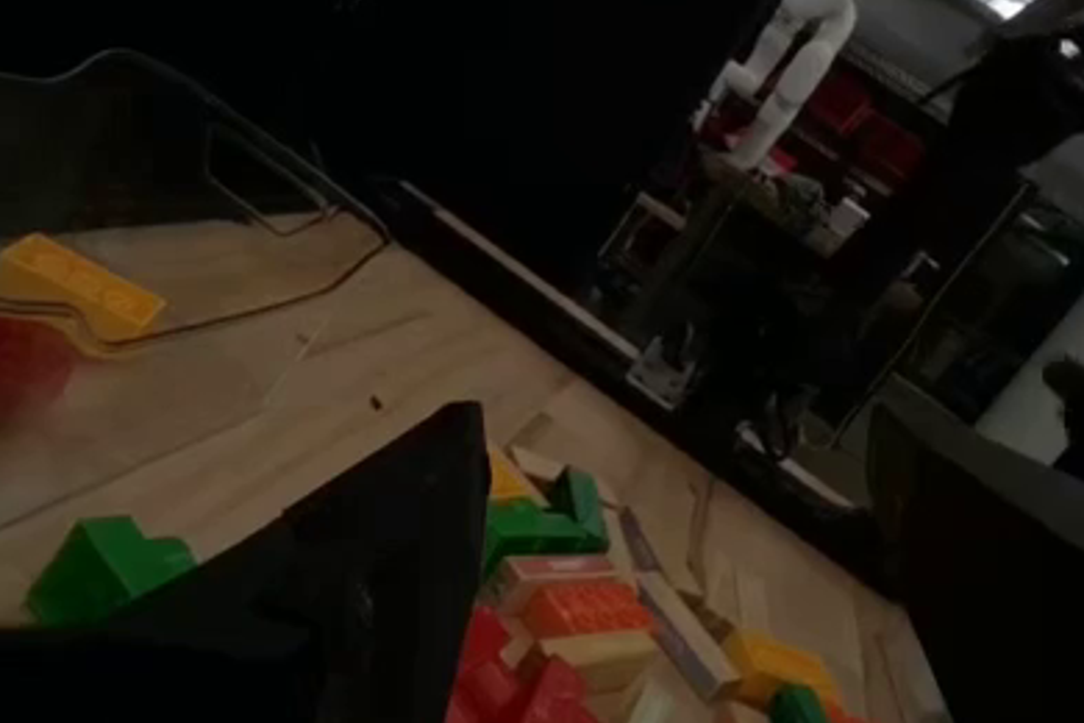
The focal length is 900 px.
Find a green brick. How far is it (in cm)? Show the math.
Location: (112, 563)
Endpoints: (27, 605), (147, 539)
Apparent size = sqrt((147 - 27)^2 + (605 - 539)^2) = 137 px
Real size ≈ 4.3 cm
Distance from the camera = focal length * real size / apparent size = 900 * 4.3 / 137 = 28.2 cm
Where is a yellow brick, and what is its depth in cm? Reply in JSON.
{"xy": [45, 271], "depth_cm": 39.3}
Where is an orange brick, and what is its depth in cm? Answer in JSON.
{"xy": [576, 607], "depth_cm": 42.4}
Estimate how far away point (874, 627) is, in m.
0.704
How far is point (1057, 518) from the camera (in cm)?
7.4
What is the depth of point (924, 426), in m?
0.095
